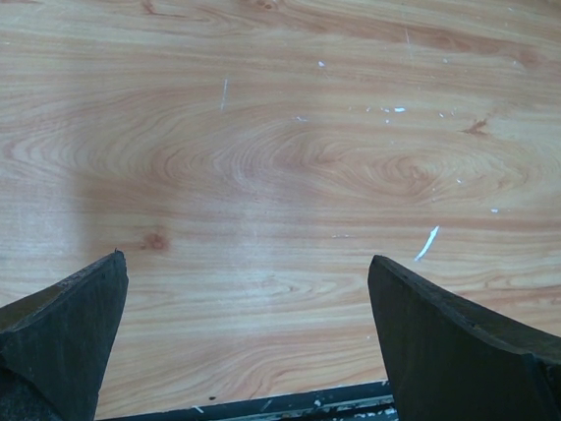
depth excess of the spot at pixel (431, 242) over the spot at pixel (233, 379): 5.0 cm
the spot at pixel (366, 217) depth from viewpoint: 31.8 cm
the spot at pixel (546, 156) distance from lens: 37.7 cm
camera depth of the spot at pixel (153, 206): 25.9 cm
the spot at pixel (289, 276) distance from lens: 29.9 cm
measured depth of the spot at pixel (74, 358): 10.0 cm
